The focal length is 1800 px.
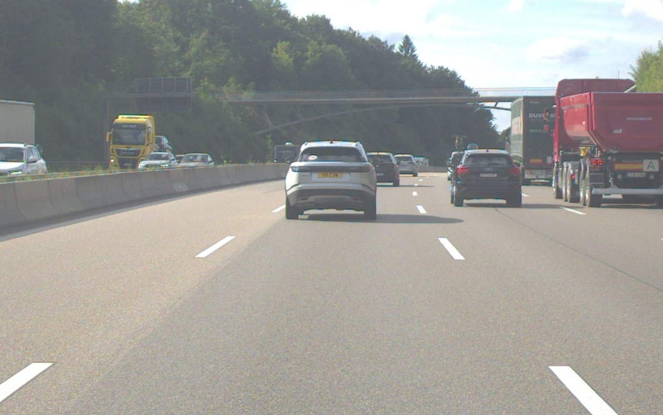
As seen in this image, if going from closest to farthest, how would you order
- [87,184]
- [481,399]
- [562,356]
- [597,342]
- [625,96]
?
[481,399]
[562,356]
[597,342]
[87,184]
[625,96]

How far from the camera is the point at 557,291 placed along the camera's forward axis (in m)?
19.2

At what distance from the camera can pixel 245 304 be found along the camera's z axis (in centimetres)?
1735

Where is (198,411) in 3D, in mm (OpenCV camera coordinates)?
(-763, 1157, 10386)

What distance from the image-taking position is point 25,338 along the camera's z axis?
14191 millimetres

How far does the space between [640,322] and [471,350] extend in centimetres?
257

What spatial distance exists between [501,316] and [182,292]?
3.89 m

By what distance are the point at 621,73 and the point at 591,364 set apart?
4280 cm

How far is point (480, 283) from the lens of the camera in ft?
65.6

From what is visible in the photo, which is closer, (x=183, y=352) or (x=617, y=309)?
(x=183, y=352)

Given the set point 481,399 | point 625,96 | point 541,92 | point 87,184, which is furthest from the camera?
point 541,92

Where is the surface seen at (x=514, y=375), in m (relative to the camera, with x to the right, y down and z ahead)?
(1.22, 1.11, 12.02)

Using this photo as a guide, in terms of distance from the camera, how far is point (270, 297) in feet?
59.3

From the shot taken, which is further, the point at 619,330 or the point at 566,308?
the point at 566,308

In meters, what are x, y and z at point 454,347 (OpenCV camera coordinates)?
(0.94, 1.06, 13.81)

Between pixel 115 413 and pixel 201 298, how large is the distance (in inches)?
296

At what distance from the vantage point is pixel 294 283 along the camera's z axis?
19.8 meters

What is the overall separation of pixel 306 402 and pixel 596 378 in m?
2.19

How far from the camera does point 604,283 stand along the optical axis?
20.0 meters

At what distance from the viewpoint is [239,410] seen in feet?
34.2

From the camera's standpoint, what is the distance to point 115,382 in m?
11.6

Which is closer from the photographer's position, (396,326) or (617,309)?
(396,326)

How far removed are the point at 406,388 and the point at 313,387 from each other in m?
0.59
